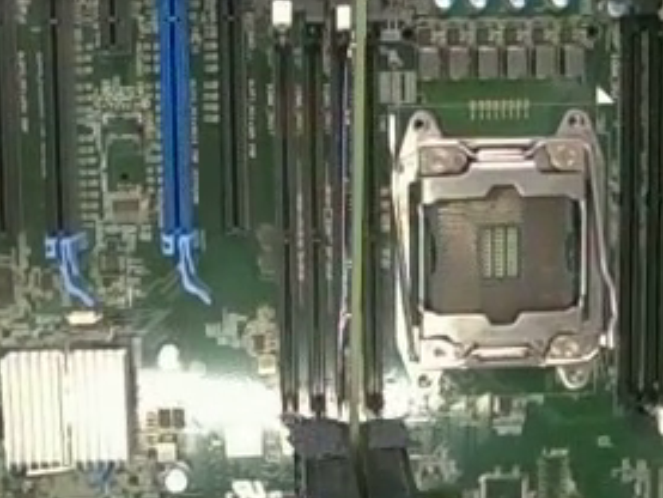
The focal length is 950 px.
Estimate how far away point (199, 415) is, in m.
0.345
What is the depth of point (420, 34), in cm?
33.7
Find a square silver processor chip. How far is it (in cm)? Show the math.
Position in the image: (501, 264)
Opposite edges: (499, 139), (507, 364)
Span in the image = √((507 - 499)² + (364 - 139)²) = 225 px
True span ≈ 8.2 cm
Distance from the camera = focal length × true span / span in the image = 950 × 8.2 / 225 = 34.6 cm
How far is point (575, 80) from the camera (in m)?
0.340
